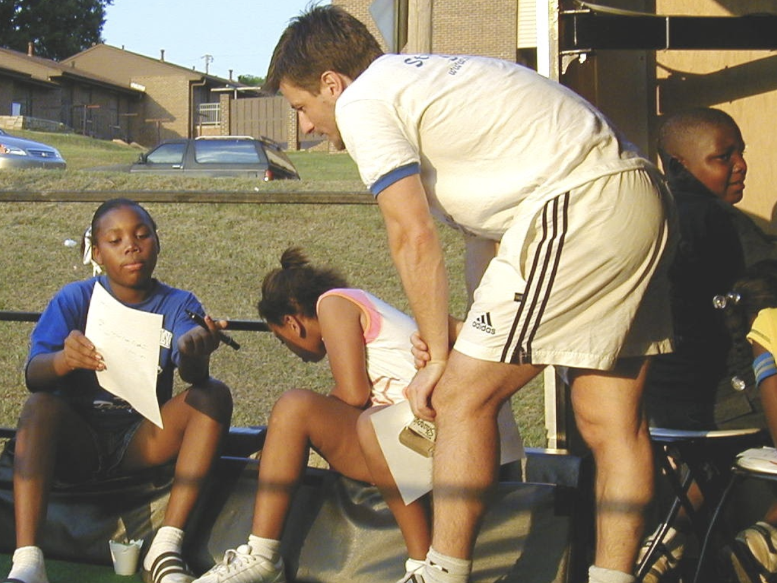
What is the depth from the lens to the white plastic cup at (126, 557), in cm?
339.5
